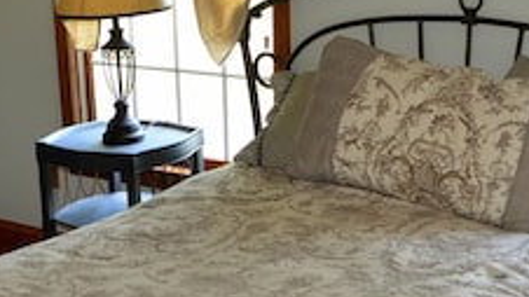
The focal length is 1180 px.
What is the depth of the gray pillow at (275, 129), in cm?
338.1
